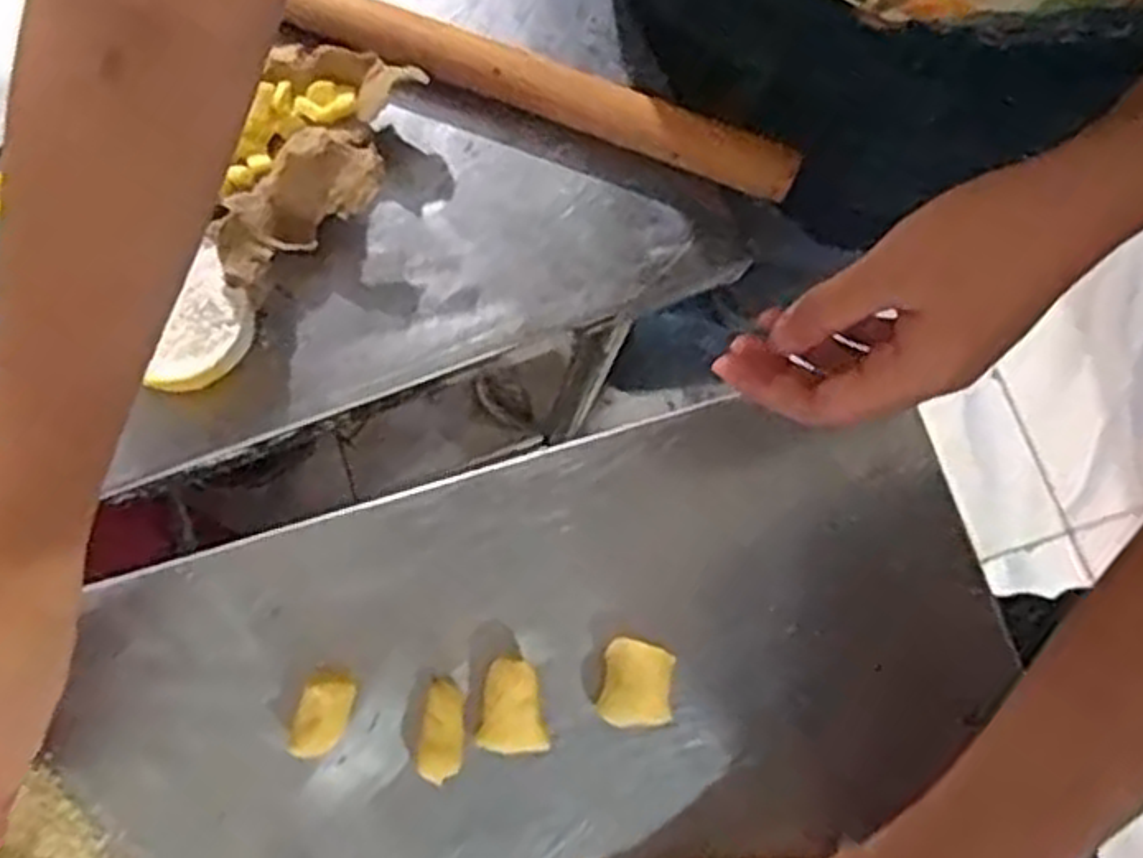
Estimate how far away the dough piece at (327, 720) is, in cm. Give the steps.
Edge pixels: (336, 670), (307, 759)
Real size ~ 4.3 cm
Size in the image = sqrt((336 - 307)**2 + (759 - 670)**2) = 94 px
Focal length ~ 1050 px
Distance from the camera = focal length * real size / size in the image = 1050 * 4.3 / 94 = 48.0 cm
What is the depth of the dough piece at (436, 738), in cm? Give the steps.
Edge pixels: (446, 677), (435, 785)
Real size ~ 5.0 cm
Size in the image = sqrt((446 - 435)**2 + (785 - 677)**2) = 109 px
Distance from the camera = focal length * real size / size in the image = 1050 * 5.0 / 109 = 48.2 cm
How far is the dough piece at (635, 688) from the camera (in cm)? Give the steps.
Edge pixels: (630, 636), (630, 728)
Real size ~ 4.2 cm
Size in the image = 728 - 636 = 92 px
Distance from the camera = focal length * real size / size in the image = 1050 * 4.2 / 92 = 47.9 cm
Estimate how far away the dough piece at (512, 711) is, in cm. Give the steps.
Edge pixels: (512, 655), (512, 755)
Real size ~ 4.6 cm
Size in the image = 755 - 655 = 100 px
Distance from the camera = focal length * real size / size in the image = 1050 * 4.6 / 100 = 48.3 cm
